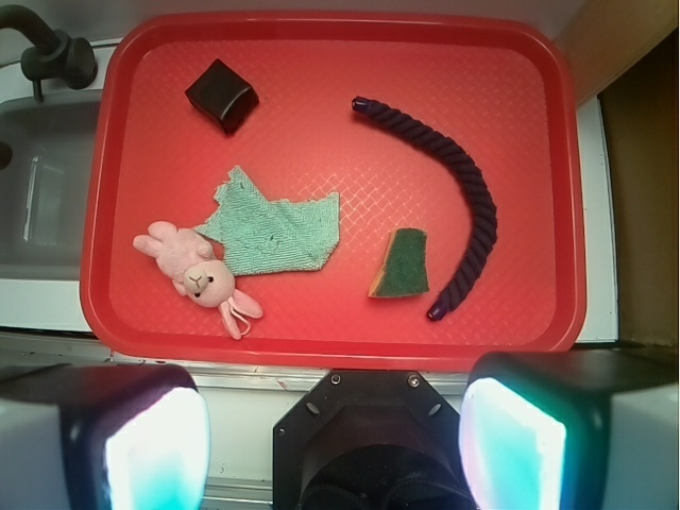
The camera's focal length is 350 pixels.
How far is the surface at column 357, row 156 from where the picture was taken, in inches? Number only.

11.6

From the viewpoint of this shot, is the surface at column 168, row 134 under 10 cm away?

nope

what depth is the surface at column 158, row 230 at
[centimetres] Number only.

25.9

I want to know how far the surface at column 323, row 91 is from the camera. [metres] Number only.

0.300

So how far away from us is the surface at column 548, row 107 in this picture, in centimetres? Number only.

29.5

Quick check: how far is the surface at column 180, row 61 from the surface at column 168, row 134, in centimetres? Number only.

7.1

